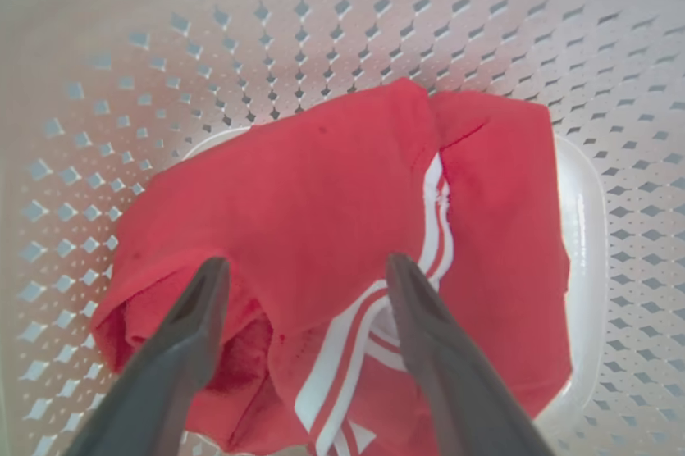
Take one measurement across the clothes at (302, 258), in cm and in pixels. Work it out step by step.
Real size: about 18.6 cm
Endpoints: (127, 210), (567, 331)
Size in the image = sqrt((567 - 127)^2 + (331 - 210)^2) = 456 px
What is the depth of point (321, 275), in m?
0.141
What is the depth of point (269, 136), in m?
0.162
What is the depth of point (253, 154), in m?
0.159
